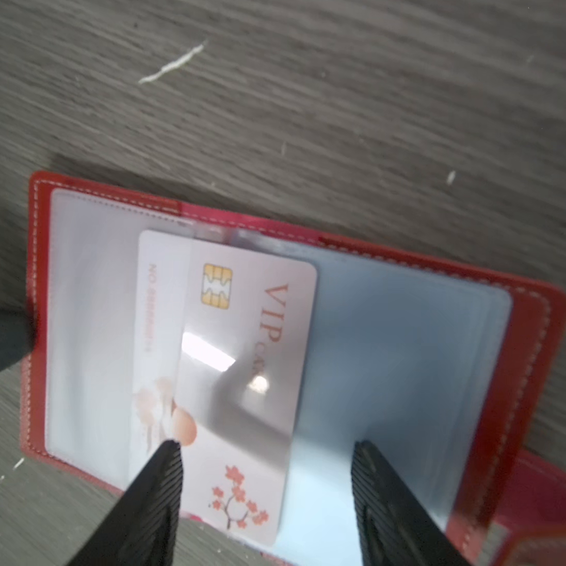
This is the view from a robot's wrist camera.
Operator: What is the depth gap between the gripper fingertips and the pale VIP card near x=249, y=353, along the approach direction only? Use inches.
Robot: The along-axis distance from the fingertips to the pale VIP card near x=249, y=353 works out to 0.5 in.
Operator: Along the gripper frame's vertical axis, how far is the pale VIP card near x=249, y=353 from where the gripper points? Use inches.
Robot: The TCP, moving up or down in the tool frame to center on the pale VIP card near x=249, y=353, needs to go 0.8 in up.
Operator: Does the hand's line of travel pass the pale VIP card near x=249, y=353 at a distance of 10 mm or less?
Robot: no
